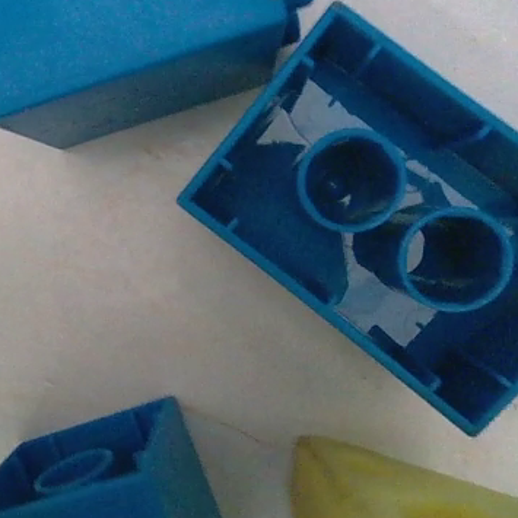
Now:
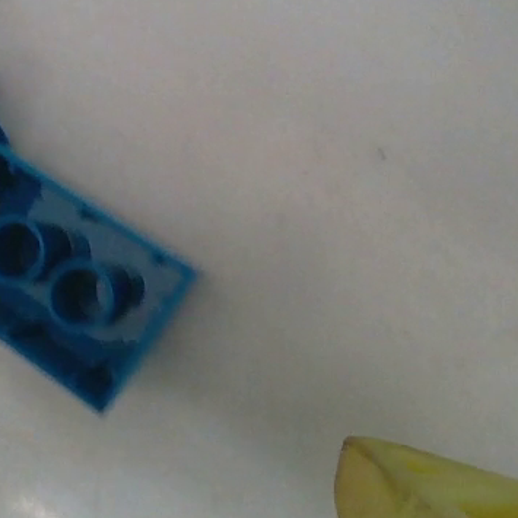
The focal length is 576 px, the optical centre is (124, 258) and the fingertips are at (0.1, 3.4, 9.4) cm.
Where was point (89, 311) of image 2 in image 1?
[459, 282]
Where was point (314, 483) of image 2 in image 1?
out of view
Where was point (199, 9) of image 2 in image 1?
out of view
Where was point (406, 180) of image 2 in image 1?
out of view
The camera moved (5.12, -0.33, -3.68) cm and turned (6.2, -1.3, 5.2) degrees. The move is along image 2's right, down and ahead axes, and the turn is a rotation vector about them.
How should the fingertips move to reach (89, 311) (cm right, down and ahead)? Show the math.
In image 1: (459, 282)
Lens distortion: small
With the camera's turn undone = (459, 282) rotated by (-6.2, 1.3, -5.2) degrees = (483, 314)
Shift in x = 483 - 89 = 394 px
Pixels from centre = 483 - 124 = 359 px
Depth = (focal length * move right - pixels from centre * move ahead) / shift = (576 * 5.12 - 359 * (-3.68)) / 394 = (2949.12 - (-1321.12)) / 394 = 4270.24 / 394 = 10.8 cm
Right of the camera = (x - centre x) * depth / focal length = (89 - 124) * 10.8 / 576 = -0.7 cm
Down from the camera = (y - centre y) * depth / focal length = (311 - 258) * 10.8 / 576 = 1.0 cm
From the fingertips = (right, down, depth) - fingertips = (-0.7, 1.0, 10.8) - (0.1, 3.4, 9.4) = (-0.8, -2.4, 1.4) cm
Would the fingertips close on that exact spot? no
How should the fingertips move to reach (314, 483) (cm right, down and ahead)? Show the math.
In image 1: out of view, so can't triangulate
Depth by eye ≈ 11.8 cm
Right of the camera = (x - centre x) * depth / focal length = (314 - 124) * 11.8 / 576 = 3.9 cm
Down from the camera = (y - centre y) * depth / focal length = (483 - 258) * 11.8 / 576 = 4.6 cm
From the fingertips = (right, down, depth) - fingertips = (3.9, 4.6, 11.8) - (0.1, 3.4, 9.4) = (3.8, 1.2, 2.4) cm
Would the fingertips close on that exact spot? no
